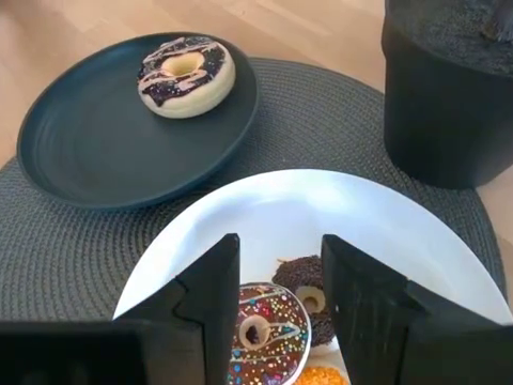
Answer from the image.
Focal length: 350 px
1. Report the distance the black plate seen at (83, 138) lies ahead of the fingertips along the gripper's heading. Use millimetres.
197 millimetres
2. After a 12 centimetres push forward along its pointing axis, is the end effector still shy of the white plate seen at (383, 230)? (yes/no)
No
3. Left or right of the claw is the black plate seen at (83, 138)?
Left
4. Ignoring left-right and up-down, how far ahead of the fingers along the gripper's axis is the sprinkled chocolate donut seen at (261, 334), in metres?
0.026 metres
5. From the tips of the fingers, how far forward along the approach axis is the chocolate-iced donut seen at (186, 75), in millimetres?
199 millimetres
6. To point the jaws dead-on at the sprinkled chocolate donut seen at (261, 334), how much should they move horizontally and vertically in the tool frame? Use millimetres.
Left: 7 millimetres, down: 57 millimetres
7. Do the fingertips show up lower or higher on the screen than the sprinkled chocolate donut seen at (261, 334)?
Higher
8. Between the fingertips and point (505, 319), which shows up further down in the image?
Point (505, 319)
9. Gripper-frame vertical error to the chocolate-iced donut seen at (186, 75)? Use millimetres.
Up: 45 millimetres
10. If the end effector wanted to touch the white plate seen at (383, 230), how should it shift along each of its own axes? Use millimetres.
Right: 68 millimetres, down: 40 millimetres, forward: 93 millimetres
